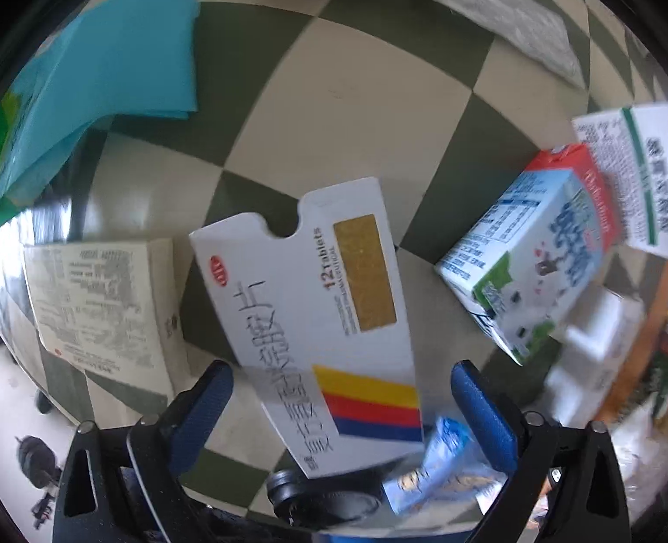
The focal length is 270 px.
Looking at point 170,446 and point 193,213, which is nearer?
point 170,446

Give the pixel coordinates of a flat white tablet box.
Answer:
(321, 319)

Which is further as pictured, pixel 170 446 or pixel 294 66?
pixel 294 66

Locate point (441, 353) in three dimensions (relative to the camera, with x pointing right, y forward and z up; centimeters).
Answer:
(6.7, 15.2, -5.1)

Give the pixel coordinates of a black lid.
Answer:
(326, 503)

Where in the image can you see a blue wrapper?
[443, 472]

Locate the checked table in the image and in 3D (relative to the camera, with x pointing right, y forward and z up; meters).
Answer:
[352,97], at (0.008, 0.111, 0.086)

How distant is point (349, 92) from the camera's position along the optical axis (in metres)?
0.110

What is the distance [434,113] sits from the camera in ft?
0.375

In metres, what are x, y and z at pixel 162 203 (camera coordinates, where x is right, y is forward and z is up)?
(-0.092, 0.119, 0.037)

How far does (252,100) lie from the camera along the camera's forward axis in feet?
0.357

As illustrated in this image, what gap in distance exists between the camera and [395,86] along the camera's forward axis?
11.0 cm

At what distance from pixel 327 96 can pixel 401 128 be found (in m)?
0.040

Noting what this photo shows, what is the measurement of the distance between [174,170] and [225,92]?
48mm

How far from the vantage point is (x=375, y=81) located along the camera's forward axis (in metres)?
0.109

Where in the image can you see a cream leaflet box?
(103, 307)

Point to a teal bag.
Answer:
[98,70]

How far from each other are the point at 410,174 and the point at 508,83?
0.098m

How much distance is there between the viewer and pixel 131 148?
10.9 cm

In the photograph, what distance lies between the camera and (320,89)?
0.109 meters

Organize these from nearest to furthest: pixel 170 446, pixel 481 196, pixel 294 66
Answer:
pixel 170 446
pixel 294 66
pixel 481 196

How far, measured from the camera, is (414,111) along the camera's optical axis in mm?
114
